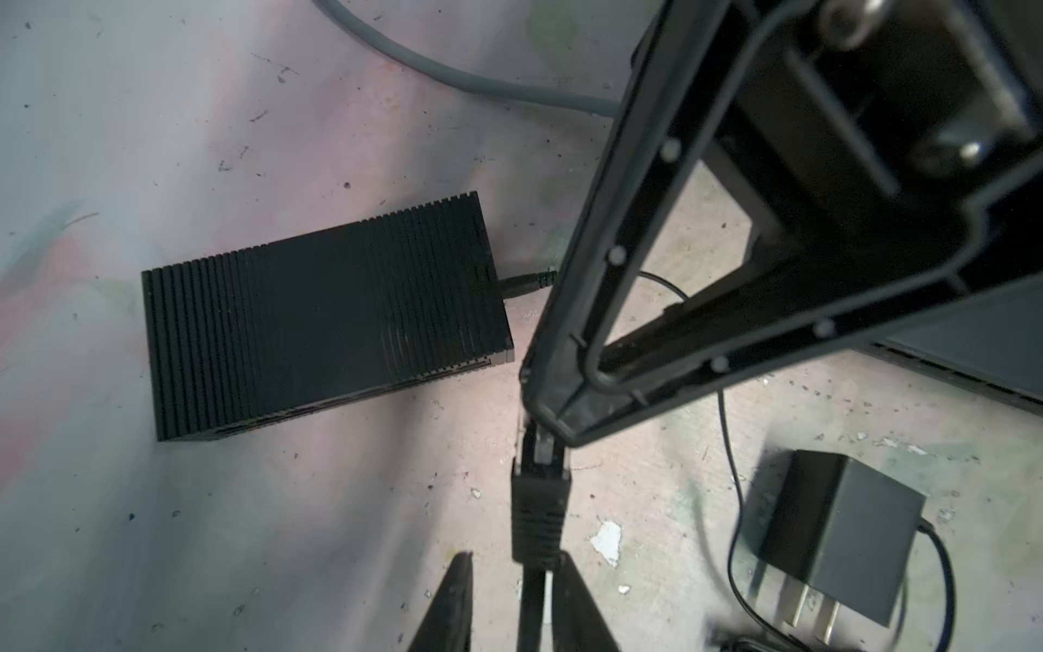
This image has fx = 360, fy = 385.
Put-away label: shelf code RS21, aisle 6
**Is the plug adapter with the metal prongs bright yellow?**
No, it's black.

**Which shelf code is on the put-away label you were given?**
The shelf code is RS21.

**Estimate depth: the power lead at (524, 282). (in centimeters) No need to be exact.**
16 centimeters

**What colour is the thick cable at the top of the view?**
Grey

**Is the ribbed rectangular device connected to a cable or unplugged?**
It has a cable plugged into one end.

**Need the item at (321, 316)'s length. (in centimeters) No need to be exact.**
14 centimeters

